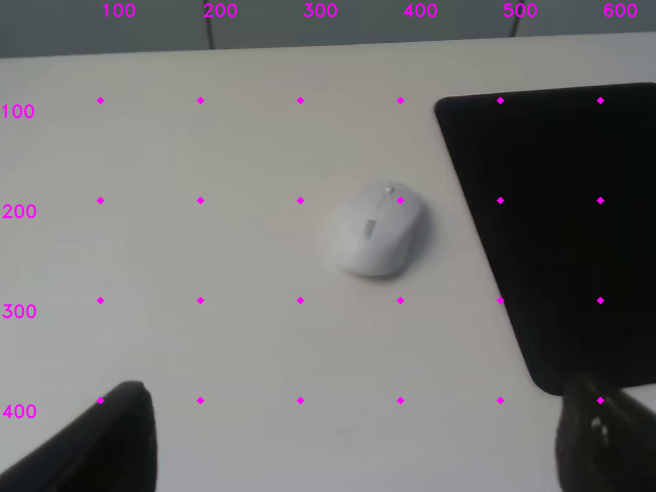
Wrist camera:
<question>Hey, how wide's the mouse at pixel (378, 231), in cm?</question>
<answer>6.4 cm</answer>
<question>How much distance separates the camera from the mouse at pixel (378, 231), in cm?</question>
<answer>43.1 cm</answer>
